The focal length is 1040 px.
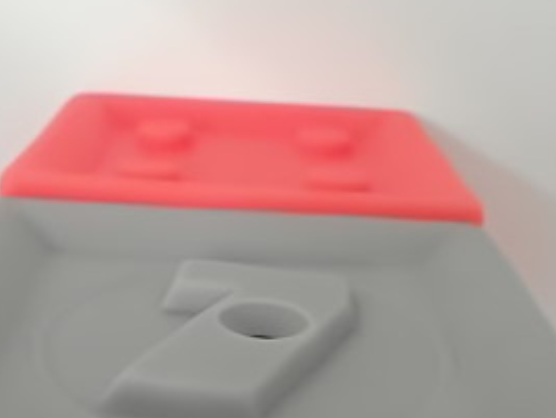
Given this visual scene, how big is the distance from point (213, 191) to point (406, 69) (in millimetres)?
56

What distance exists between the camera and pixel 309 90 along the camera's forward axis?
161 mm

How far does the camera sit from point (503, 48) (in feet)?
0.526

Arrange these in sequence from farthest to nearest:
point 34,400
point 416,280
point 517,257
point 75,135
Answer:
1. point 517,257
2. point 75,135
3. point 416,280
4. point 34,400

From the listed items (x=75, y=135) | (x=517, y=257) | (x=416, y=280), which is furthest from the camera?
(x=517, y=257)

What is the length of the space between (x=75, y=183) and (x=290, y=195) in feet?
0.078

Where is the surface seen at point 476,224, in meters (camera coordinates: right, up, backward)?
(0.022, -0.002, -0.115)

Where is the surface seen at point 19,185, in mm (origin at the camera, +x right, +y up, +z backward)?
(-28, 3, -111)

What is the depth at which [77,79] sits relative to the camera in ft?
0.524

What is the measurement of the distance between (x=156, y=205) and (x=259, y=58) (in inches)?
2.10

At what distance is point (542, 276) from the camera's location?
171mm

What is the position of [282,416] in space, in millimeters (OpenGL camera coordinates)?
(0, -16, -80)

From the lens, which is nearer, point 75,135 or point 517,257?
point 75,135

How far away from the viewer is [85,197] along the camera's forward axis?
0.369ft

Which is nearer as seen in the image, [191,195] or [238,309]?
[238,309]

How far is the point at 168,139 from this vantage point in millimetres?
135

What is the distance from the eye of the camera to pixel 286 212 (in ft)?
0.376

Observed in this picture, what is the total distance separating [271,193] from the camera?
11.6 centimetres

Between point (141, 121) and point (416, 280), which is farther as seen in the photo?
point (141, 121)

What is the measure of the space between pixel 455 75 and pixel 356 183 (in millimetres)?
46

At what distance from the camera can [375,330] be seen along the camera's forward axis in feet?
0.310

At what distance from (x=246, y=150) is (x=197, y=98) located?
1.03 inches
